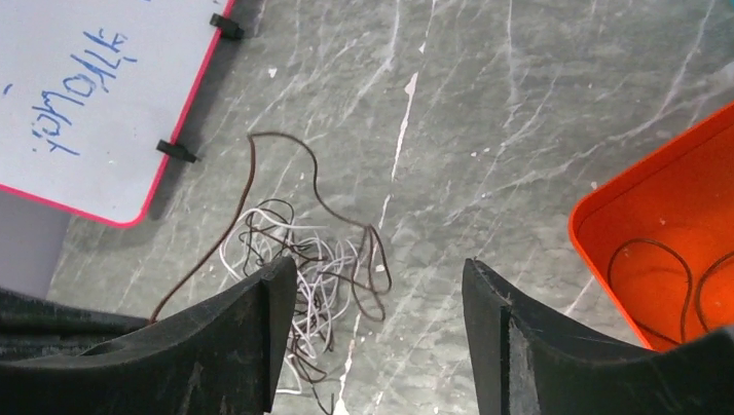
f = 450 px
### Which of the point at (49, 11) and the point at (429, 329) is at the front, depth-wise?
Looking at the point at (49, 11) and the point at (429, 329), the camera sits closer to the point at (429, 329).

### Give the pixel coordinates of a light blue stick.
I don't see a light blue stick.

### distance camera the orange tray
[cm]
Relative to the camera, the orange tray sits at a depth of 27 cm.

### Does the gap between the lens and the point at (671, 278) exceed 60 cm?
No.

